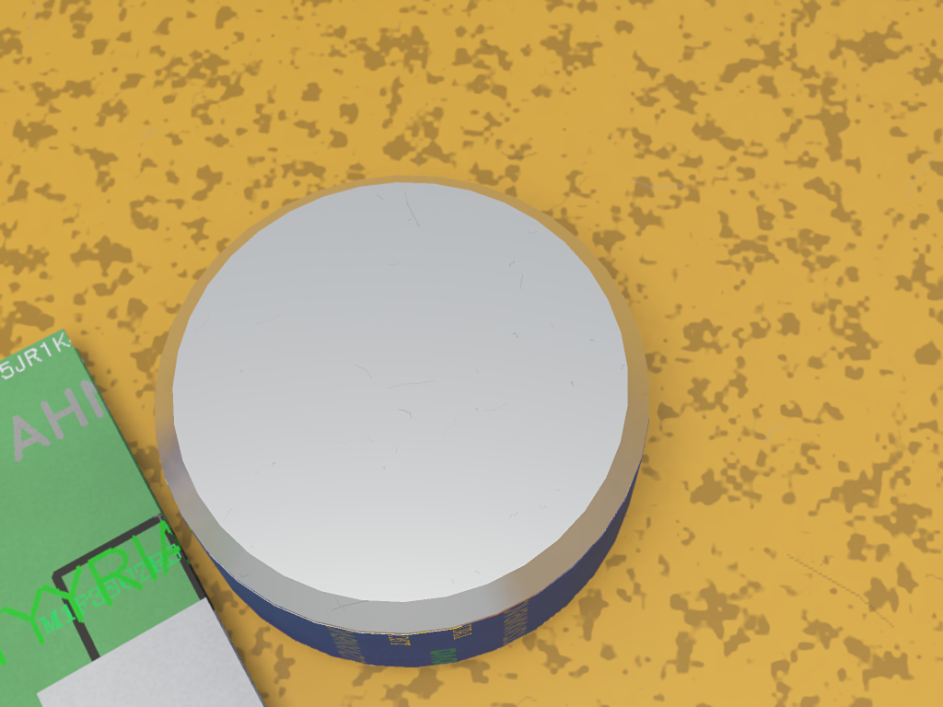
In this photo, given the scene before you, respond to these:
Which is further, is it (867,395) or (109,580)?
(867,395)

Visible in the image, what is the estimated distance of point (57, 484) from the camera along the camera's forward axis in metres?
0.256

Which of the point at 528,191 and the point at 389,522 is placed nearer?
the point at 389,522

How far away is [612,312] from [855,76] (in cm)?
10.0

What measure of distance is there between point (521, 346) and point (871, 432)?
7.6 cm

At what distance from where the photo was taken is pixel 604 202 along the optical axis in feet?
0.951

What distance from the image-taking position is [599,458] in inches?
9.03

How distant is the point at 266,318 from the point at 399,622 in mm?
58

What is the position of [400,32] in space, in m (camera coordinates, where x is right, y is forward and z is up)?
(-0.016, 0.309, 0.071)

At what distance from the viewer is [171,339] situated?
0.796 ft

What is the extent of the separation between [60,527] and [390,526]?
6.7cm

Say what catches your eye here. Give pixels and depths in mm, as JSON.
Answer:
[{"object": "can", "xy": [404, 418], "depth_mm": 233}]

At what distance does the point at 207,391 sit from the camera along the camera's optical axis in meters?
0.236

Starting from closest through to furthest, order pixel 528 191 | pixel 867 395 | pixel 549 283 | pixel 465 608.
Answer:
pixel 465 608 → pixel 549 283 → pixel 867 395 → pixel 528 191

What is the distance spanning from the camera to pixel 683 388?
272 millimetres

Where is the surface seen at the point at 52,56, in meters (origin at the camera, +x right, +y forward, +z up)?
(-0.092, 0.307, 0.065)

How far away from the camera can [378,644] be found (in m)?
0.230

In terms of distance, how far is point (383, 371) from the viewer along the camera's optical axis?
0.776 feet
